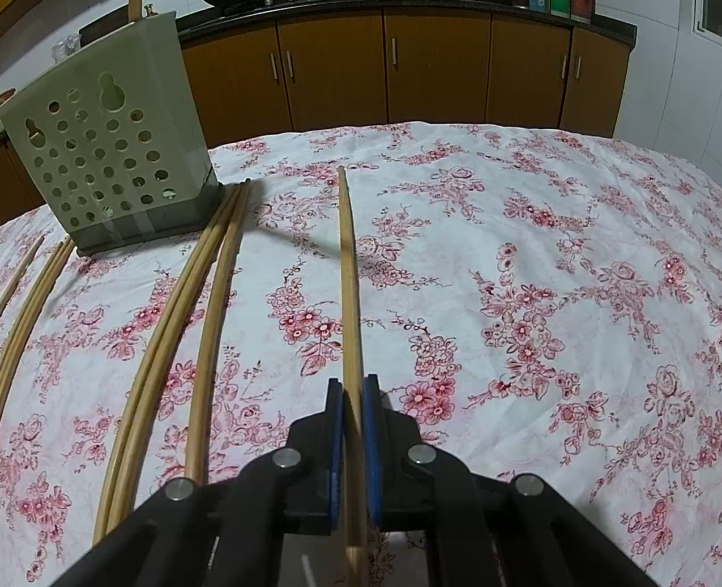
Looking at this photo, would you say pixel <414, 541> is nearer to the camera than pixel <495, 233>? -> Yes
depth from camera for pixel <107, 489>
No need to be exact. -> ~10cm
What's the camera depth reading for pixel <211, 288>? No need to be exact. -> ~18cm
